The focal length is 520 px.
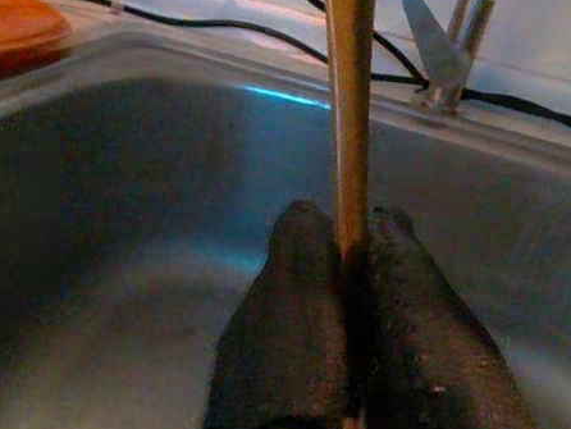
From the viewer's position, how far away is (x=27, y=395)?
322 mm

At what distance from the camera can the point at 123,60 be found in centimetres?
36.4

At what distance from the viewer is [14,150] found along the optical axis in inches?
11.05

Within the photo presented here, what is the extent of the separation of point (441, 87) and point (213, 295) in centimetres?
23.9

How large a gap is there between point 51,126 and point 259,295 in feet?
0.902

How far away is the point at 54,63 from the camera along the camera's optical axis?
326mm

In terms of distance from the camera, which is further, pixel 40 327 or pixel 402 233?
pixel 40 327

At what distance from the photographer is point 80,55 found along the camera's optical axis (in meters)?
0.350

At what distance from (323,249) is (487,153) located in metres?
0.317

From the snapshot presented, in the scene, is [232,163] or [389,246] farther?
[232,163]

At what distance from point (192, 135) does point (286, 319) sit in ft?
1.090

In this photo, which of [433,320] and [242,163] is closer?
[433,320]

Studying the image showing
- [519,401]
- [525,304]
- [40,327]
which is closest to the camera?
[519,401]

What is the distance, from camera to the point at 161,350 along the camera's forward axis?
37.8cm

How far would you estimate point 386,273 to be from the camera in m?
0.074

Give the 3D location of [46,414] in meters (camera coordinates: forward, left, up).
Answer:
(0.322, 0.143, -0.120)

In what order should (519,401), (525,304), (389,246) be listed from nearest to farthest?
(519,401) → (389,246) → (525,304)

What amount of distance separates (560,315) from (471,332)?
37.5cm

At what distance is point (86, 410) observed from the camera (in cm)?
33.2

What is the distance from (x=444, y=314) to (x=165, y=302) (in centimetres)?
36.2

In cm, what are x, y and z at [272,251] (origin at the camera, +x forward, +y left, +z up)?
(8.2, 0.2, -0.6)

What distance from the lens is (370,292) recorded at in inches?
2.94

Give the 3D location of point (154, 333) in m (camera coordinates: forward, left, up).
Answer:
(0.386, 0.096, -0.086)
